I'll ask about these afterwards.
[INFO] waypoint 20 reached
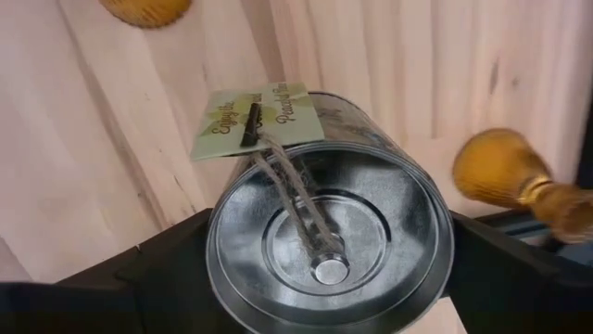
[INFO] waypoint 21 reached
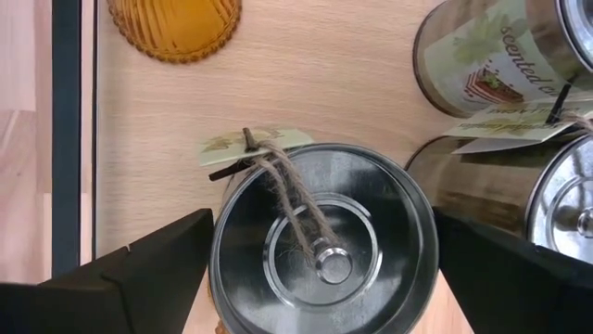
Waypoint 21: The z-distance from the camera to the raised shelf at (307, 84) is 184 millimeters.
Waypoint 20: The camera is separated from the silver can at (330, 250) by 90 millimeters.
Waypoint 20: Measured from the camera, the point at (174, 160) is 249 millimeters away.
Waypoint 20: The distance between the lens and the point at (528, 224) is 277 millimeters.
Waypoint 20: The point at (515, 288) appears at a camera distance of 68 millimeters.
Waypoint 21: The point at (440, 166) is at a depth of 165 millimeters.
